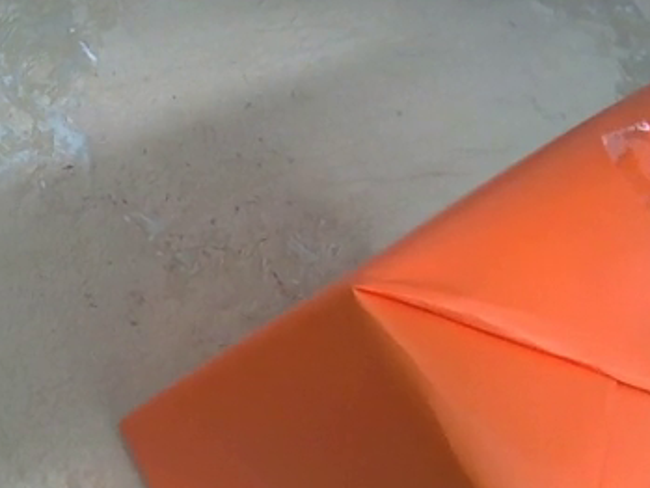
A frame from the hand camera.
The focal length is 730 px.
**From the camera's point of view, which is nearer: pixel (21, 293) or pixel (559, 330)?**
pixel (559, 330)

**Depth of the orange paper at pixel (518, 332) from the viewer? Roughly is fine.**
0.14 m

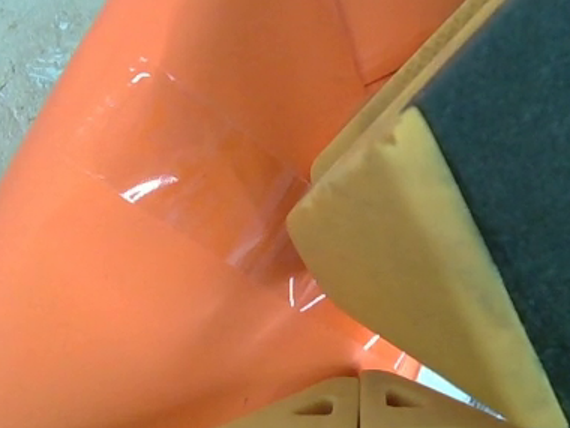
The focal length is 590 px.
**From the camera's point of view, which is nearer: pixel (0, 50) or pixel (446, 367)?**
pixel (446, 367)

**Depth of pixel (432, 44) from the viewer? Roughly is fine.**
0.08 m

